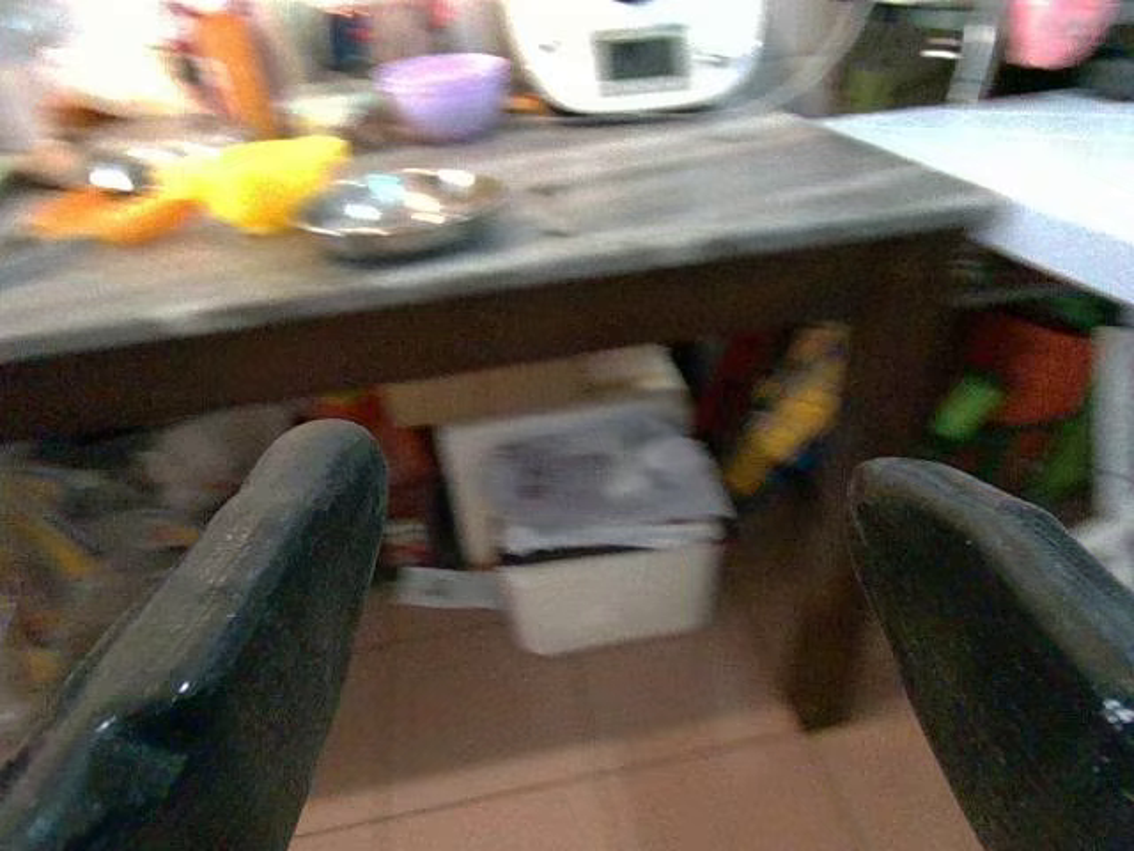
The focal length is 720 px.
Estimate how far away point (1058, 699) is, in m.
0.06
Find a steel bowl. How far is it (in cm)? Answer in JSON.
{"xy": [411, 211], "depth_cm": 58.6}
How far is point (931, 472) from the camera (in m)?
0.09
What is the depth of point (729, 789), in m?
0.89
